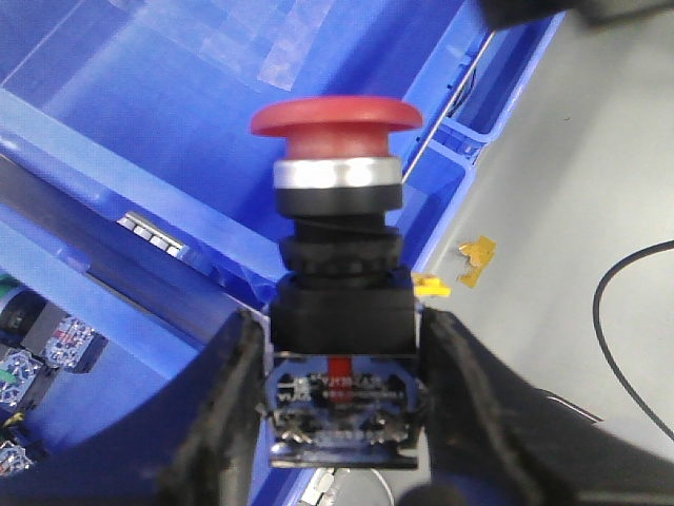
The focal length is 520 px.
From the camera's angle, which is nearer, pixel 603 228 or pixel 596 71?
pixel 603 228

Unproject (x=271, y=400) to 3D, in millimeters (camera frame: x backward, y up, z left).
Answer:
(-115, -38, 15)

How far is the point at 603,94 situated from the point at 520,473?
1.586 m

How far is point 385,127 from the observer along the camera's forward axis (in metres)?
0.114

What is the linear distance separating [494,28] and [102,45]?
15.09 inches

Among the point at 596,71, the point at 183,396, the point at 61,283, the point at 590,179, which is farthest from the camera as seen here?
the point at 596,71

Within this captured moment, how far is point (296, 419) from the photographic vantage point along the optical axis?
115mm

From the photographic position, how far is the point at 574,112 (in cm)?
141.2

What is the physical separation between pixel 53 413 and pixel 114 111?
0.748 ft

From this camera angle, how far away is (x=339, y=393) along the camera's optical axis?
0.375 feet

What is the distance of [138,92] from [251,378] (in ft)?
1.245

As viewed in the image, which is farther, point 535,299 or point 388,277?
point 535,299

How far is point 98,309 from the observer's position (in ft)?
0.696

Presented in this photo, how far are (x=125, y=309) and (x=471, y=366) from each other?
0.164 metres

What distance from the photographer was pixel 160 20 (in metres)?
0.446

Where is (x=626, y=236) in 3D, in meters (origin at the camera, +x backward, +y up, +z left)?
(-1.280, -0.018, -0.709)

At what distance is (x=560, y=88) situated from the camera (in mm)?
1441

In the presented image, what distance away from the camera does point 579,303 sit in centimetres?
122.7

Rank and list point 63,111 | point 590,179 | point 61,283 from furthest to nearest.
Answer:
point 590,179
point 63,111
point 61,283

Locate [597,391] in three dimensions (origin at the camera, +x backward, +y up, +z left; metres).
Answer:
(-1.153, -0.359, -0.575)

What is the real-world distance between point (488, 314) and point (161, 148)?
3.254ft

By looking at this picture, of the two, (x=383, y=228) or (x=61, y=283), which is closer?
(x=383, y=228)

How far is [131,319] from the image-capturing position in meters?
0.212
